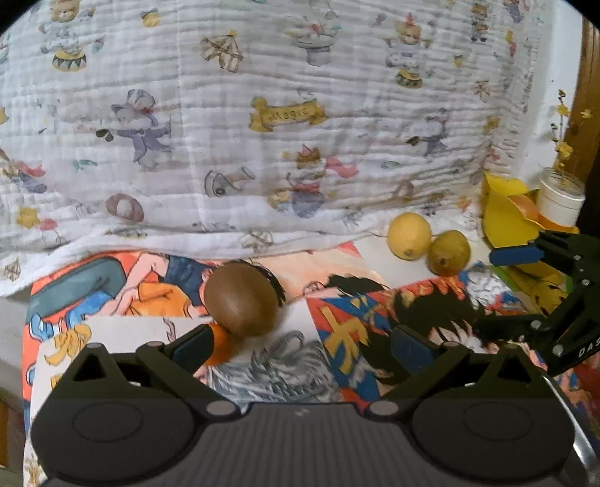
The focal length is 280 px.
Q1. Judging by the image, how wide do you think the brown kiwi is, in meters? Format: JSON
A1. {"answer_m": 0.065}

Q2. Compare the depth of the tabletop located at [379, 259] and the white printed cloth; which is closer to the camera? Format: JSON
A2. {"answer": "white printed cloth"}

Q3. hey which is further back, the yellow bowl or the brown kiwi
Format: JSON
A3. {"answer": "yellow bowl"}

